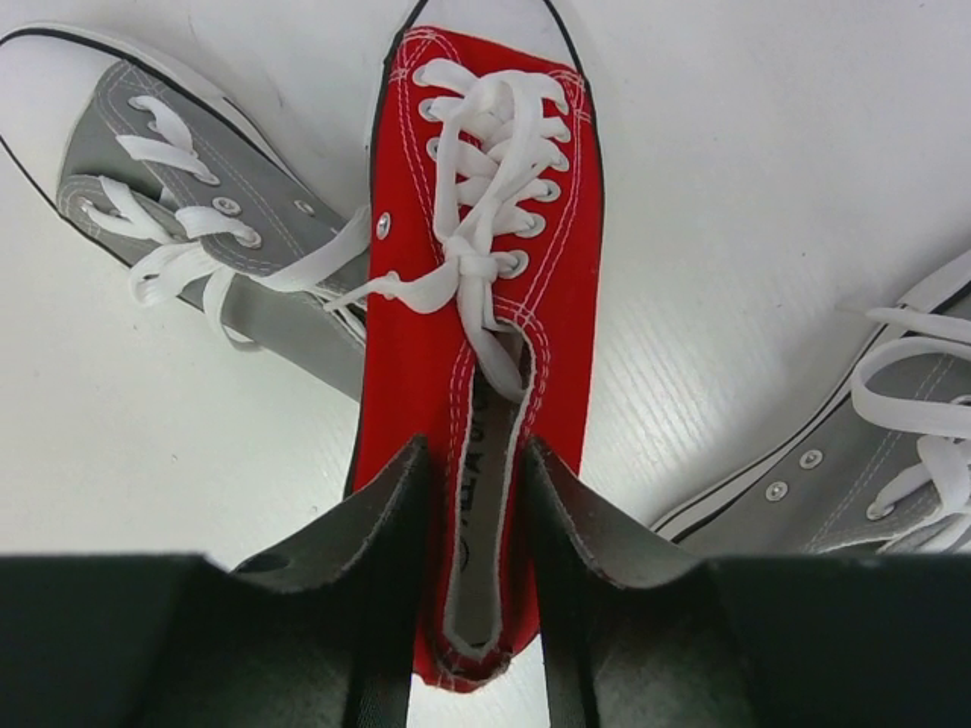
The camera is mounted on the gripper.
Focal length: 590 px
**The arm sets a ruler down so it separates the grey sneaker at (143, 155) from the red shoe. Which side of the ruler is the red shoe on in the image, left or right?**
right

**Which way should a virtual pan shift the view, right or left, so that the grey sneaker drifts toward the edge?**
right

